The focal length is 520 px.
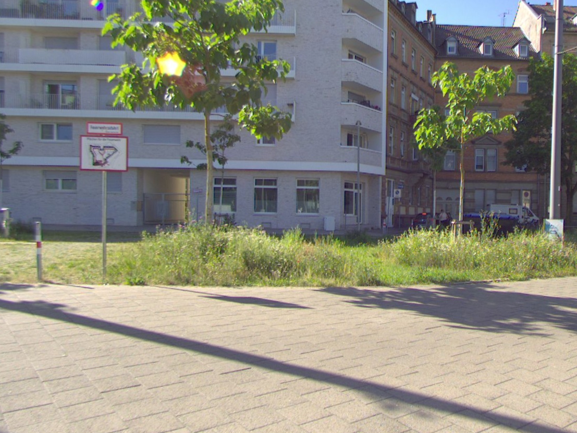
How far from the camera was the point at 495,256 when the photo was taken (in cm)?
1168

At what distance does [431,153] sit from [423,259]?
501 inches

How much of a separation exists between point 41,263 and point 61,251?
364 cm

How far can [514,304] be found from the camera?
739cm

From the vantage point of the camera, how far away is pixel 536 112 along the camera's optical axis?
3090 centimetres

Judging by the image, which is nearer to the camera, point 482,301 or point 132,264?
point 482,301

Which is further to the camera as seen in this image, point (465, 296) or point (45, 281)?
point (45, 281)

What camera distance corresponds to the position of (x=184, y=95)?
9.67 m

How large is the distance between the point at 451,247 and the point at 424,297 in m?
4.52

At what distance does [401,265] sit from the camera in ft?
40.2

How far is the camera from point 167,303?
7213 millimetres

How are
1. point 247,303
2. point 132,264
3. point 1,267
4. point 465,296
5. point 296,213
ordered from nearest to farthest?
point 247,303 → point 465,296 → point 132,264 → point 1,267 → point 296,213

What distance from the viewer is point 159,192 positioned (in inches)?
1578

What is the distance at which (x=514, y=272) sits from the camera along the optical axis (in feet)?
34.4

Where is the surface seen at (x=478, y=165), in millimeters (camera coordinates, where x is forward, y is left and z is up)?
(48066, -18345, 4800)

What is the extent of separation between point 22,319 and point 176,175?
36868 mm

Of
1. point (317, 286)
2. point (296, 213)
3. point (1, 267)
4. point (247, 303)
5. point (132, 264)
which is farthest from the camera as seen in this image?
point (296, 213)

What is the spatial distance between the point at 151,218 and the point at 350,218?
14.2 meters

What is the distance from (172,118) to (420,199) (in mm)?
22351

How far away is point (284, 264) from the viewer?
10.4 metres

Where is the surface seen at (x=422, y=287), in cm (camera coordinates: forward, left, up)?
(877, -233, -119)

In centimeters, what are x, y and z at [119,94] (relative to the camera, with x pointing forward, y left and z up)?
(1170, 355, 251)

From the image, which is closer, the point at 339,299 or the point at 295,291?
the point at 339,299
